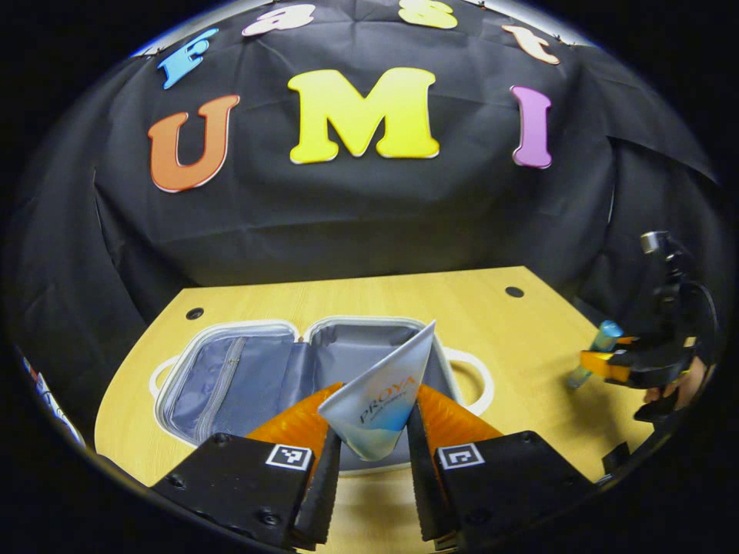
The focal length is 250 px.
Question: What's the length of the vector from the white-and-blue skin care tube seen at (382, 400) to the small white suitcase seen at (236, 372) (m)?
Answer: 0.311 m

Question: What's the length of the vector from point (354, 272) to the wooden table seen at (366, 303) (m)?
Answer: 0.117 m

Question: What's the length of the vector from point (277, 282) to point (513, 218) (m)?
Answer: 0.652 m

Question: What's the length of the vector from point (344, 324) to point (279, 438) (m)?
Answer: 0.308 m

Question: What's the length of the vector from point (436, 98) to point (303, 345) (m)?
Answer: 0.613 m

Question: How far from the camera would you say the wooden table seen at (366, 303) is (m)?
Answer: 0.523 m

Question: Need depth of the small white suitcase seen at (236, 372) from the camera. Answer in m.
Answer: 0.301 m

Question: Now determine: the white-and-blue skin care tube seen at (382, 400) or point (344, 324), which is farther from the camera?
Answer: point (344, 324)

